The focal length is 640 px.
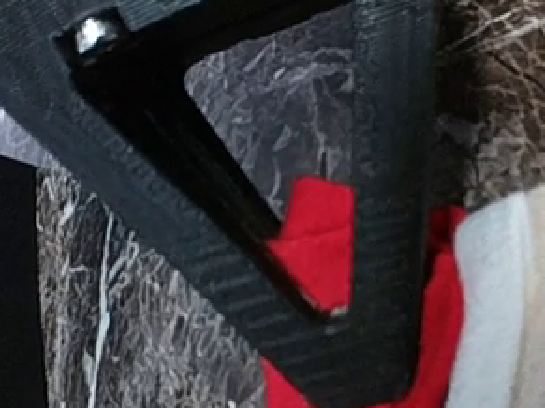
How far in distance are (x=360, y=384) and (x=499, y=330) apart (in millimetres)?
21

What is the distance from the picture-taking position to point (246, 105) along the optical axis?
166 millimetres

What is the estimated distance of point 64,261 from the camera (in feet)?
0.795

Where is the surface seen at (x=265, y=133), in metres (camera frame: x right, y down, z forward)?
(-0.002, -0.017, 0.155)

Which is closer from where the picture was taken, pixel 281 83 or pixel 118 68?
pixel 118 68

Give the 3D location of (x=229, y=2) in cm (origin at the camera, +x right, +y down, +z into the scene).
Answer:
(-0.5, -2.4, 7.4)

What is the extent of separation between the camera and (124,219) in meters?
0.085

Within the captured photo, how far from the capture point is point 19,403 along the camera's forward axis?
0.217 metres

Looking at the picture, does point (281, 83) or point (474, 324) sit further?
point (281, 83)

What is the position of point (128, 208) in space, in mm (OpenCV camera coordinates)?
(-19, 1, 84)

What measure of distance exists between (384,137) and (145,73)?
34 mm

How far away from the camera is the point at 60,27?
73 millimetres

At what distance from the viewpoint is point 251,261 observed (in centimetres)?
8.5

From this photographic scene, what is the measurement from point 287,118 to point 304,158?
0.044 ft

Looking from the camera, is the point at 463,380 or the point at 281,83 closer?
the point at 463,380

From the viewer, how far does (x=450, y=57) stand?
114 millimetres

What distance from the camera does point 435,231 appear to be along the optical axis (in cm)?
9.4

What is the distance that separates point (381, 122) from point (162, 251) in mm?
34

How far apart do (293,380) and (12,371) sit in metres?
0.172

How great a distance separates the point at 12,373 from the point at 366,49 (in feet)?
0.667

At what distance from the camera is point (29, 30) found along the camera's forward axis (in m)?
0.073
